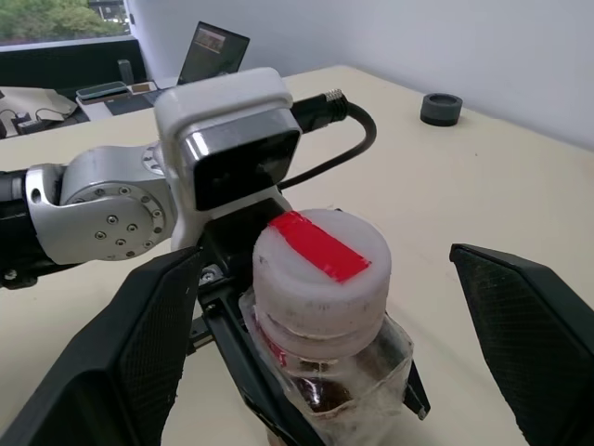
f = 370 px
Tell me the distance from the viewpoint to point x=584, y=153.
20.7 in
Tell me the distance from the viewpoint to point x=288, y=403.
4.8 in
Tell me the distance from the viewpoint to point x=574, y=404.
2.4 in
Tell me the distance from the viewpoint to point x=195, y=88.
4.7 in
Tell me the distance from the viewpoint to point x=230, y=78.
4.9 in
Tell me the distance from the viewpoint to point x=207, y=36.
42.5 in
